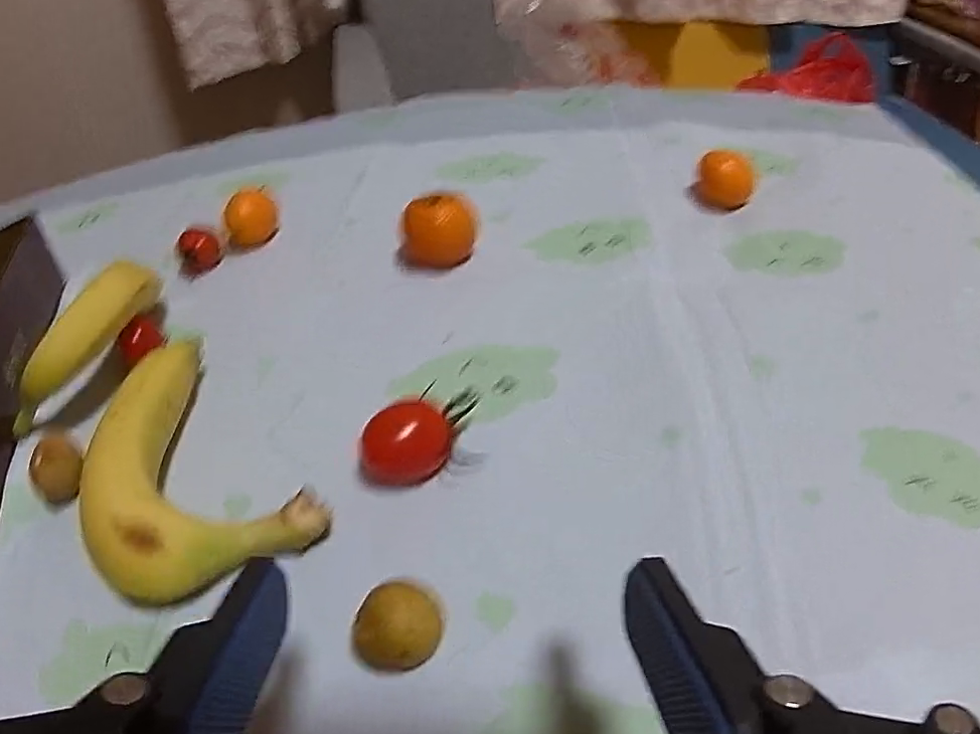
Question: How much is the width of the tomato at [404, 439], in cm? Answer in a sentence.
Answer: The real-world width of the tomato at [404, 439] is close to 3.1 centimeters.

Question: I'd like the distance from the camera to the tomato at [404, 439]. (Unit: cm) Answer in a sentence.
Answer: From the viewpoint of this photo, the tomato at [404, 439] is 20.0 centimeters away.

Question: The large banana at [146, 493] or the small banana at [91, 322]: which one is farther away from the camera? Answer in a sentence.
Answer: As for the large banana at [146, 493] and the small banana at [91, 322], the farther away is the small banana.

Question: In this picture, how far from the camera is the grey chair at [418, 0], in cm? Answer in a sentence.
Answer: The image puts the grey chair at [418, 0] at a depth of 89.8 centimeters.

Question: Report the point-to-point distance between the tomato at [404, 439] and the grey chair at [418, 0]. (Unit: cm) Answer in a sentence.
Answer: The direct distance between the tomato at [404, 439] and the grey chair at [418, 0] works out to 98.7 centimeters.

